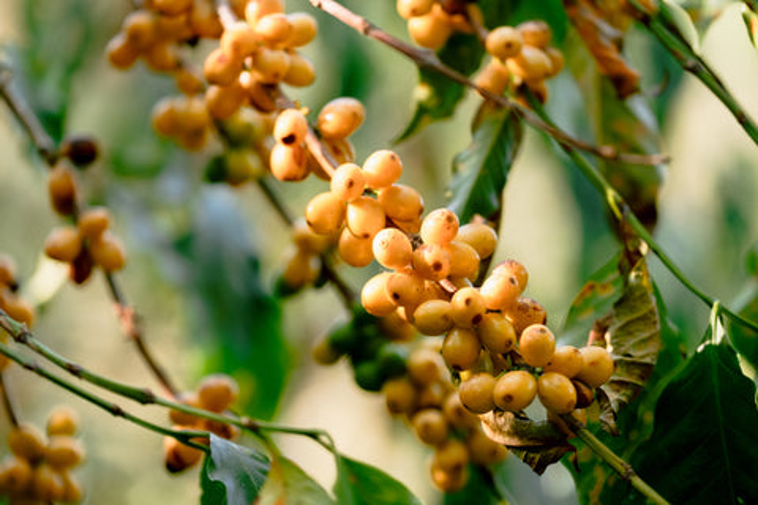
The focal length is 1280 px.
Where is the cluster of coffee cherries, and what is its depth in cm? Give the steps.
Position in the image: (86, 221)
Edges: (65, 141), (89, 276)
Apparent span = sqrt((89 - 65)^2 + (276 - 141)^2) = 137 px
True span: about 4.5 cm
Depth = focal length * true span / apparent span = 1280 * 4.5 / 137 = 42.0 cm
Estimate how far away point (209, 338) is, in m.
0.513
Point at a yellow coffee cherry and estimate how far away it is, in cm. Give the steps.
Position in the image: (340, 119)
Edges: (319, 131), (362, 104)
Apparent span = sqrt((362 - 319)^2 + (131 - 104)^2) = 51 px
True span: about 1.3 cm
Depth = focal length * true span / apparent span = 1280 * 1.3 / 51 = 32.6 cm
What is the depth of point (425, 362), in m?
0.401
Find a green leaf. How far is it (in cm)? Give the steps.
Position in the image: (234, 305)
Edges: (204, 190), (266, 417)
Apparent span = sqrt((266 - 204)^2 + (417 - 190)^2) = 235 px
True span: about 9.6 cm
Depth = focal length * true span / apparent span = 1280 * 9.6 / 235 = 52.3 cm
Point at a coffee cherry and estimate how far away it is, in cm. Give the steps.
Position in the image: (62, 190)
Edges: (59, 163), (65, 215)
Apparent span = sqrt((65 - 59)^2 + (215 - 163)^2) = 52 px
True span: about 1.7 cm
Depth = focal length * true span / apparent span = 1280 * 1.7 / 52 = 41.8 cm
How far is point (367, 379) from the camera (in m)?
0.418
